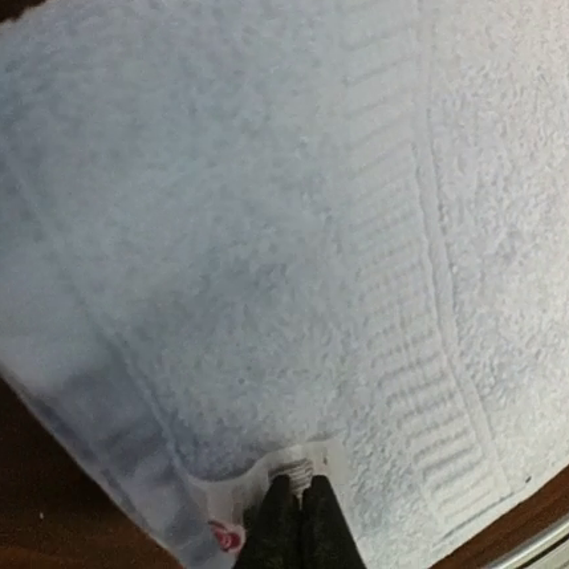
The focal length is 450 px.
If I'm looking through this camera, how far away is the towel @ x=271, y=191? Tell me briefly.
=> The camera is separated from the towel by 87 mm.
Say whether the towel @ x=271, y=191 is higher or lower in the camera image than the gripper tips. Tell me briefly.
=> The towel @ x=271, y=191 is higher in the camera image.
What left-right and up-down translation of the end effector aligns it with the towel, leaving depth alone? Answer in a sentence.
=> In the plane normal to the approach direction, the tool must move to align with the towel by 6 mm left and 64 mm up.
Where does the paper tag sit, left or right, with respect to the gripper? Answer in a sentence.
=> To bring the tool in line with the paper tag, nudge it left.
